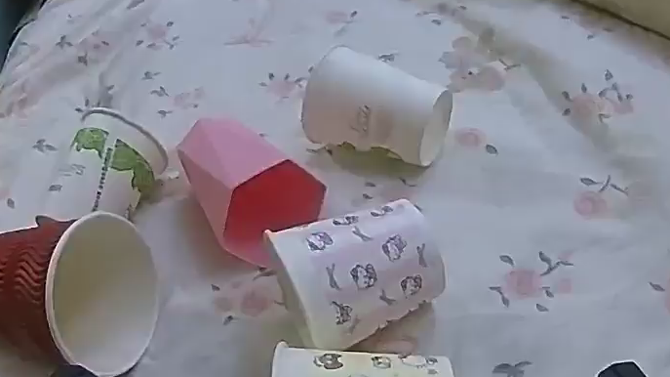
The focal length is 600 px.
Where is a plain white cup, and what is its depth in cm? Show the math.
Pixel: (375, 107)
Endpoints: (304, 91), (449, 121)
Span in pixels = sqrt((449 - 304)^2 + (121 - 91)^2) = 148 px
Actual span: about 9.4 cm
Depth = focal length * actual span / span in pixels = 600 * 9.4 / 148 = 38.1 cm
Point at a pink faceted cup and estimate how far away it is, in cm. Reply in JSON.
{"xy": [249, 190], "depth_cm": 32.0}
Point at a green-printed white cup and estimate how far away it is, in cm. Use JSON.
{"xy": [112, 161], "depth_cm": 36.3}
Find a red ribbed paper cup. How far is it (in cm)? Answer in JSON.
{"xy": [49, 298], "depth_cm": 25.7}
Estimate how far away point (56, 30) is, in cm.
60.4
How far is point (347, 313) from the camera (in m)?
0.27
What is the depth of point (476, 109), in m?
0.42
